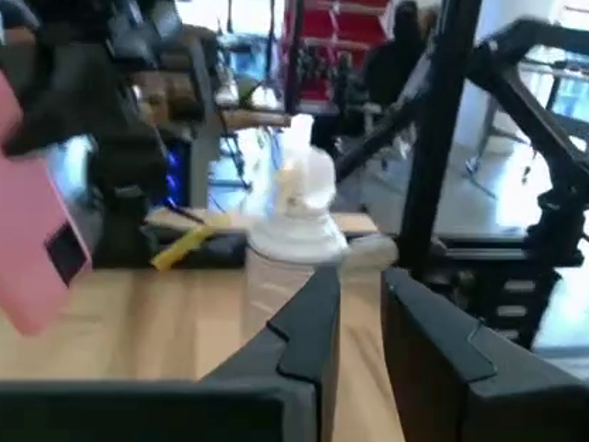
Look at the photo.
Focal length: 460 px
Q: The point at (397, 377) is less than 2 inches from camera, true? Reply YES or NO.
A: NO
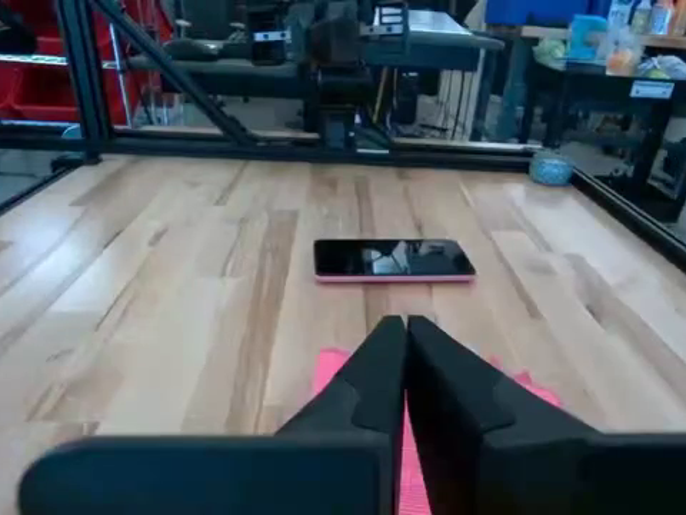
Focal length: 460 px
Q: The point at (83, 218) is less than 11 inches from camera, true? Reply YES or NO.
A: NO
